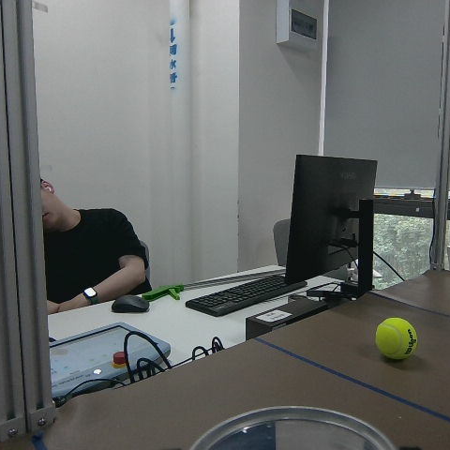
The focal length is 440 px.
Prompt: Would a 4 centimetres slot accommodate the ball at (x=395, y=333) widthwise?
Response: no

